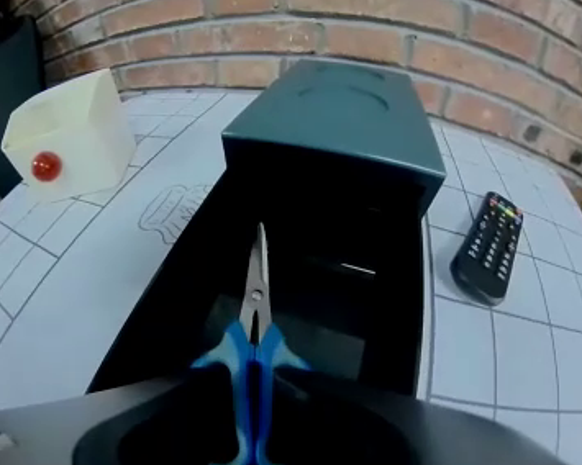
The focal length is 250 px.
Prompt: Tell me the distance from the viewpoint to the spot at pixel (x=407, y=77). Report lengths in cm.
Response: About 27.3 centimetres

Prompt: Find the open black container. Give the pixel, then the depth in cm. If something is missing from the image, reply "not visible".
Response: (x=353, y=300), 16.4 centimetres

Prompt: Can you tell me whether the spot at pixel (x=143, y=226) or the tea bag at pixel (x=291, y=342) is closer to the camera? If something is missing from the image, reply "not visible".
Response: not visible

Prompt: Which one is closer to the lens, the spot at pixel (x=356, y=72) or the spot at pixel (x=104, y=154), in this image?
Response: The spot at pixel (x=104, y=154)

